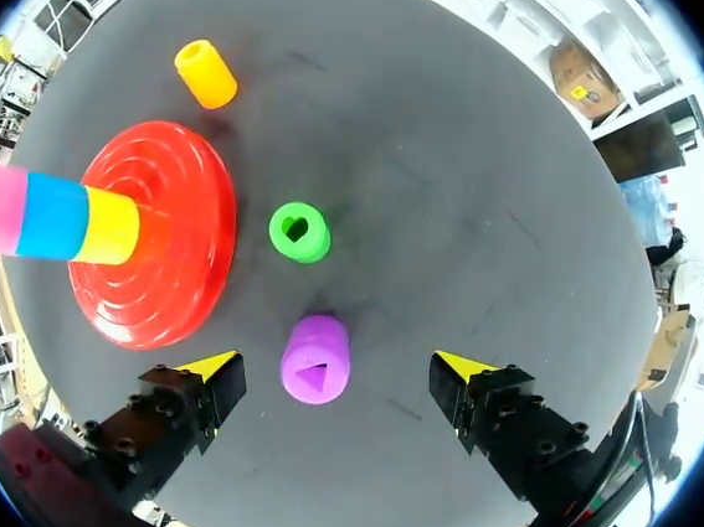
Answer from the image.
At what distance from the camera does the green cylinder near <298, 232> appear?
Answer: 4.5 in
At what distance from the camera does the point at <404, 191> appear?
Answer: 6.4 in
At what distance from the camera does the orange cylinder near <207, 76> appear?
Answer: 4.8 in
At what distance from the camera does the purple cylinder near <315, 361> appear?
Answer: 4.2 in
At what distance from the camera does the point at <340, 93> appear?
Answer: 6.3 in
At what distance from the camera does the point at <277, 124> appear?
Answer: 6.2 in
